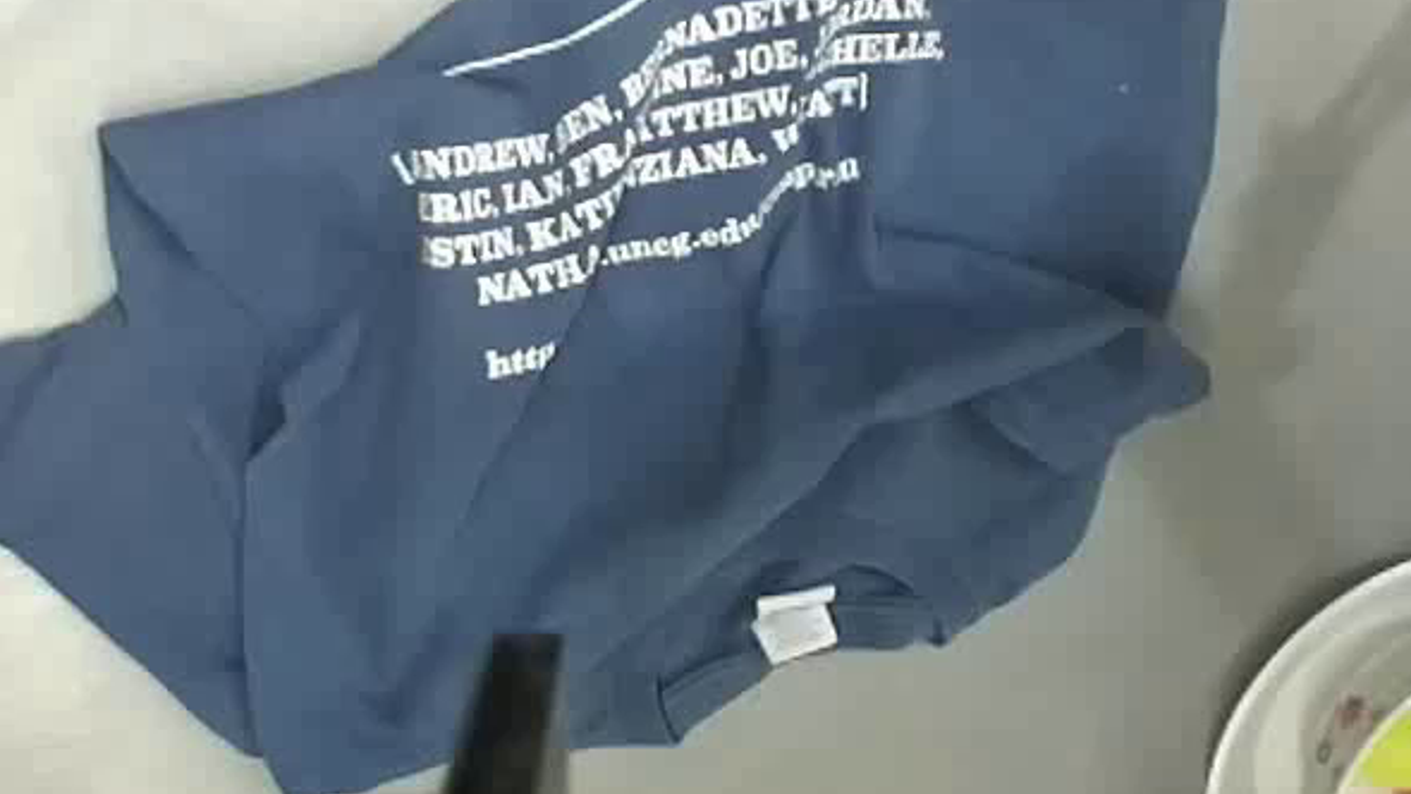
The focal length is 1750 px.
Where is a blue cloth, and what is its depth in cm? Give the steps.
Position in the image: (625, 326)
Edges: (27, 558), (1214, 121)
Span in pixels = sqrt((1214 - 27)^2 + (558 - 121)^2) = 1265 px
Actual span ≈ 49.2 cm
Distance = focal length * actual span / span in pixels = 1750 * 49.2 / 1265 = 68.1 cm
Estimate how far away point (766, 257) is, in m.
0.683
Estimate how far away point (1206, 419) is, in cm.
76.6
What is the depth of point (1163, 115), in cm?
69.1
